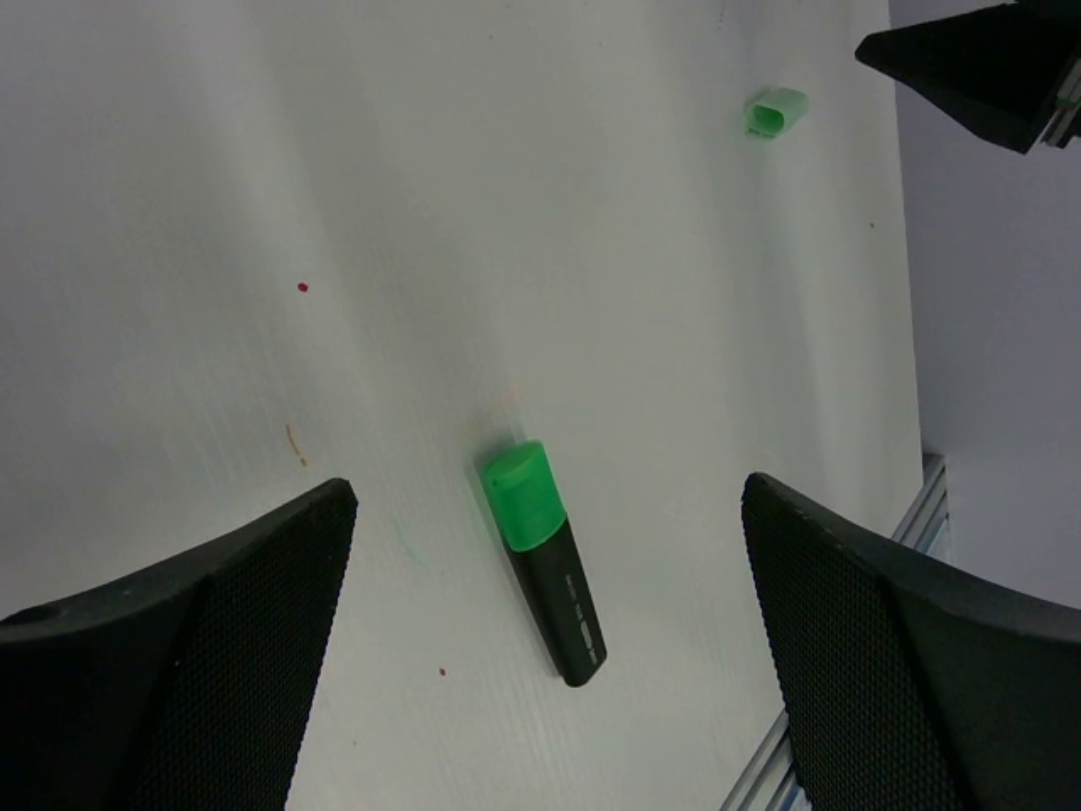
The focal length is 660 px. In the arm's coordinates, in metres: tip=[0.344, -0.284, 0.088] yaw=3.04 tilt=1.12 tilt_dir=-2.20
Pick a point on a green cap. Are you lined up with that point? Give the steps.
Green cap: at (519, 482)
Where the gripper would land, going straight down: (360, 471)
Error right in the image ≈ 0.053 m
Error up in the image ≈ -0.007 m
Image right, in the arm's axes = (cos(yaw), sin(yaw)) = (cos(3.04), sin(3.04)) = (-0.995, 0.101)
Image up, in the arm's axes = (-sin(yaw), cos(yaw)) = (-0.101, -0.995)
Move = error right × image right + error up × image up = 0.053 × (-0.995, 0.101) + (-0.007) × (-0.101, -0.995) = (-0.052, 0.012) m
New position = tip + move = (0.344, -0.284) + (-0.052, 0.012) = (0.292, -0.272) m
Distance to move = √((-0.052)² + 0.012²) = 0.053 m
Lined up (within 0.02 m)? 0.053 ≥ 0.02, so no
